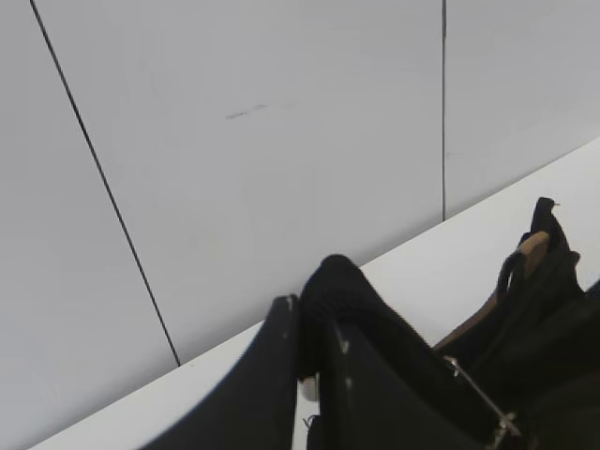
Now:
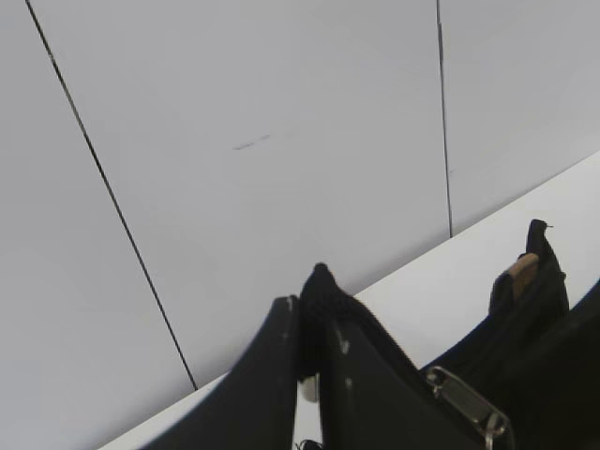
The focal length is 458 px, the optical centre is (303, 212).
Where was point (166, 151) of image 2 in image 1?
[155, 116]
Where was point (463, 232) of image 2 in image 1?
[456, 215]
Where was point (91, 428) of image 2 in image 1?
[70, 404]
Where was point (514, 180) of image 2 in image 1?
[509, 165]
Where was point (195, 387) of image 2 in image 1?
[178, 362]
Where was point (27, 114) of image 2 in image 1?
[7, 67]
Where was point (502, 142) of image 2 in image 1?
[499, 126]
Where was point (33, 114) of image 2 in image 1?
[13, 68]
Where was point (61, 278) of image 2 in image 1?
[40, 246]
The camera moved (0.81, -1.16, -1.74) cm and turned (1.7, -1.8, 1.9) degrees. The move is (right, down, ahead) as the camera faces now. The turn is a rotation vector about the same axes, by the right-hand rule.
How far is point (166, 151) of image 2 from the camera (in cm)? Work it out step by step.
In image 1: (155, 116)
Lens distortion: small
With the camera's turn undone = (155, 116) rotated by (-1.7, 1.8, -1.9) degrees = (169, 136)
Shift in y = 136 - 151 = -15 px
Pixels from centre = 136 - 212 = -76 px
Depth = (focal length · move down - pixels from centre · move ahead) / shift = (458 · (-1.16) - (-76) · (-1.74)) / (-15) = (-531.28 - 132.24) / (-15) = -663.52 / (-15) = 44.2 cm
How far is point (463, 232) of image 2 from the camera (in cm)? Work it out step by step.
In image 1: (456, 215)
Lens distortion: small
With the camera's turn undone = (456, 215) rotated by (-1.7, 1.8, -1.9) degrees = (472, 223)
Shift in x = 472 - 463 = 9 px, too small to triangulate
Depth ≈ 68.8 cm
